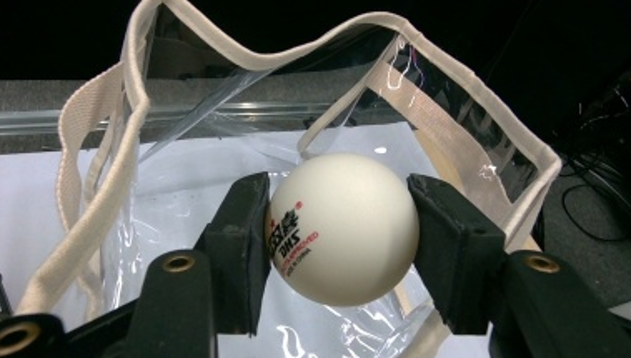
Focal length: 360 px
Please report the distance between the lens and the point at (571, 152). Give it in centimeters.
158.4 cm
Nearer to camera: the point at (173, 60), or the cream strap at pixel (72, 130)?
the cream strap at pixel (72, 130)
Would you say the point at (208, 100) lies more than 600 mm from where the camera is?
no
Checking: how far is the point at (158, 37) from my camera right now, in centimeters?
21.0 cm
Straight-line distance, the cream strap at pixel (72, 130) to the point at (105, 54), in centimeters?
104.8 cm
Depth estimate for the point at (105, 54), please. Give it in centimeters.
102.6 cm
